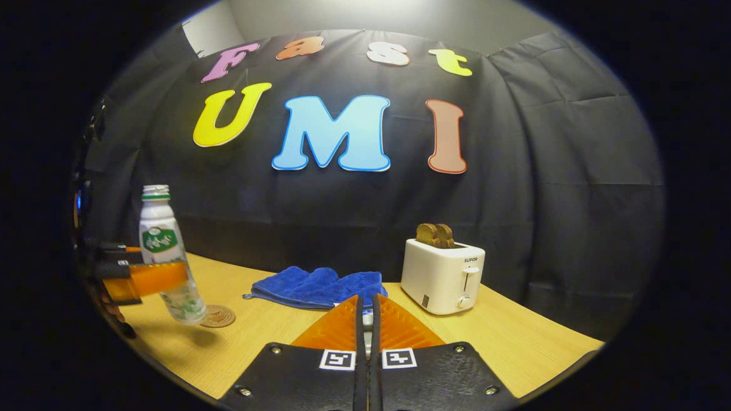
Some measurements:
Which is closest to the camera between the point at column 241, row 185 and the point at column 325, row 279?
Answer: The point at column 325, row 279 is closer.
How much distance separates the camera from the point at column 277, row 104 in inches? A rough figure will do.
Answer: It's about 22 inches away.
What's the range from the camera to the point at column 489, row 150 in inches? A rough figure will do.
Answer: I'd say 24 inches.
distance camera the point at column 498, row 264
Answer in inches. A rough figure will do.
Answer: Its depth is about 21 inches.
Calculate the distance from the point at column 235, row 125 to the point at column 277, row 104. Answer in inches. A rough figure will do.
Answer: They're about 7 inches apart.
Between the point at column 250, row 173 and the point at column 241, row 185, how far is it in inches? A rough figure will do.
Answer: Close to 2 inches.
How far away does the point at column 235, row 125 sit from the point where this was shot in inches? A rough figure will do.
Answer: Roughly 21 inches from the viewpoint.
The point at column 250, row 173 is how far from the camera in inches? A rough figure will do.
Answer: About 22 inches from the camera.
